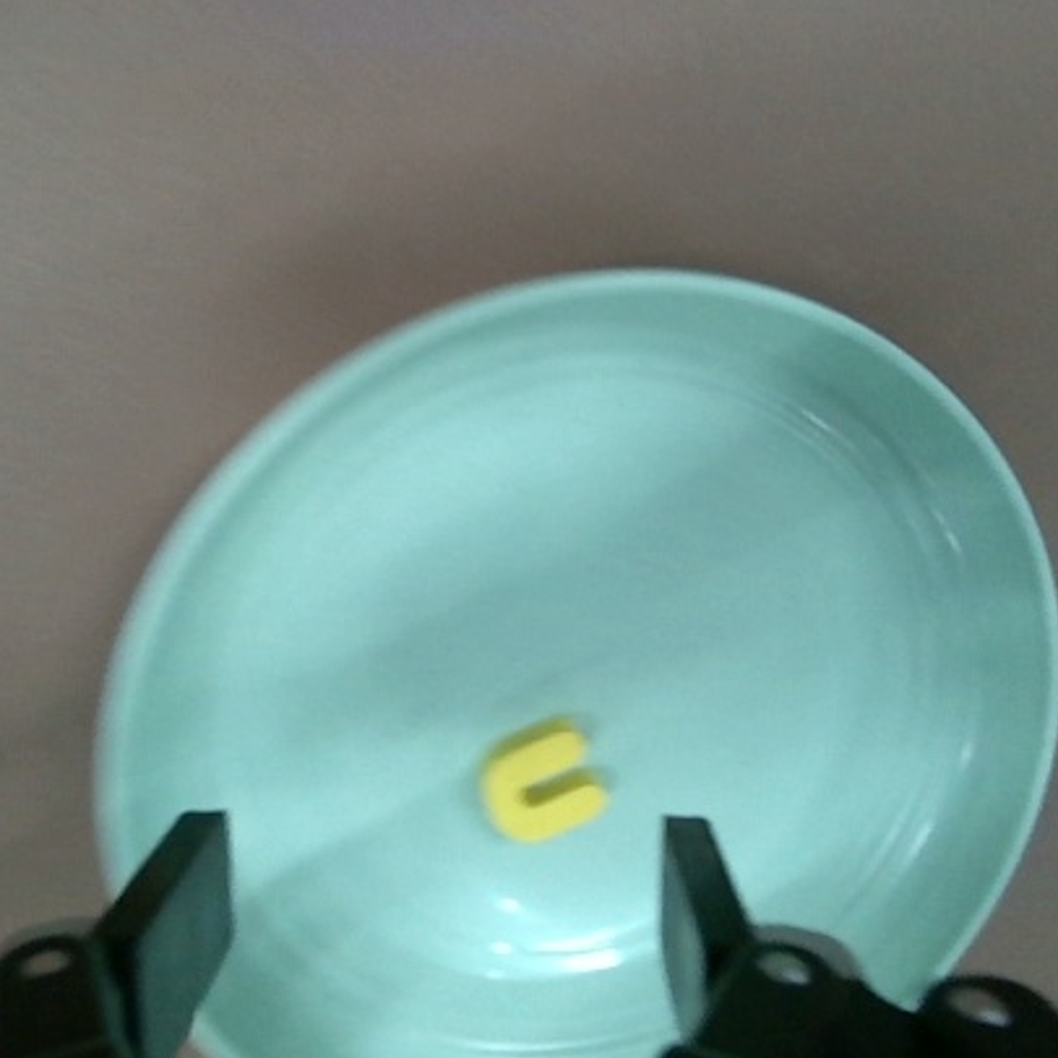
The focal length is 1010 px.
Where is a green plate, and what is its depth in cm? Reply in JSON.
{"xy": [824, 519], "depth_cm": 21.9}
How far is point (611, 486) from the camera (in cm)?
20.9
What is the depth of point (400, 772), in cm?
21.5
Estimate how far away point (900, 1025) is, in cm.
10.8
